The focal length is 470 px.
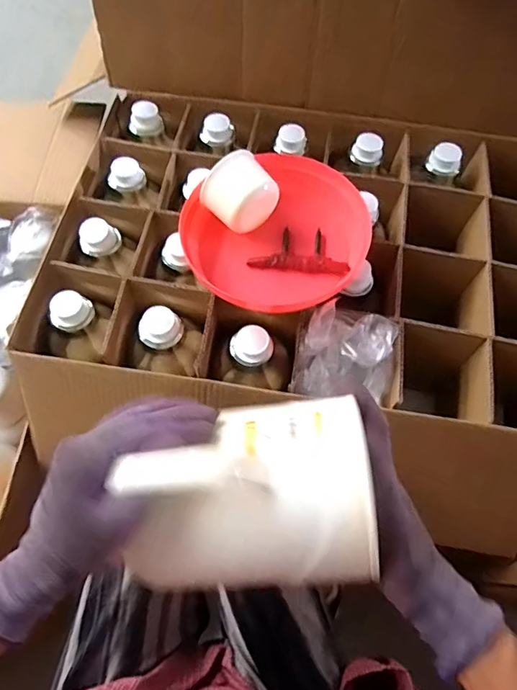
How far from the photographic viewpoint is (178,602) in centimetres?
47.0

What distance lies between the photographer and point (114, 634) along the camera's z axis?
431 millimetres

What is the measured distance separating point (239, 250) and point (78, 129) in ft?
1.93

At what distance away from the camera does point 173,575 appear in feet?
1.02

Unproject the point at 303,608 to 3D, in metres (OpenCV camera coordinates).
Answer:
(0.043, 0.252, 0.453)

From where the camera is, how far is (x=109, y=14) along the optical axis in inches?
27.77

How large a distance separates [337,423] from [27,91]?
5.819 feet

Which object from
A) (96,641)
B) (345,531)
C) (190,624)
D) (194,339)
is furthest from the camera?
(194,339)

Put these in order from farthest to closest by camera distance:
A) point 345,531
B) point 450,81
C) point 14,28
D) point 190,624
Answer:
point 14,28
point 450,81
point 190,624
point 345,531

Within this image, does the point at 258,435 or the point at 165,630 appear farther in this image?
the point at 165,630

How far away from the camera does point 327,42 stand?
0.67 meters

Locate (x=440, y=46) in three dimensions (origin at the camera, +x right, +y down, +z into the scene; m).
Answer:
(0.251, -0.413, 0.654)

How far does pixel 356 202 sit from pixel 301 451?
40.2 cm

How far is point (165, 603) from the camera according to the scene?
0.46 metres

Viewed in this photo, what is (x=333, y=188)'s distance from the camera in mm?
610

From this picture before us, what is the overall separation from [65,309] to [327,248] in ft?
1.10

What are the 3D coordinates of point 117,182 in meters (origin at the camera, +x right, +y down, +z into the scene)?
(-0.203, -0.232, 0.678)

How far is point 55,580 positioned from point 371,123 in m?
0.72

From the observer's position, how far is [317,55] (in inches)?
27.17

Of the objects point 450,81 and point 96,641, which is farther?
point 450,81

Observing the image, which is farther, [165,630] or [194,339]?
[194,339]

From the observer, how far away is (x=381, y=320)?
1.847 ft

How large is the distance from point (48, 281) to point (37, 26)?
54.96 inches
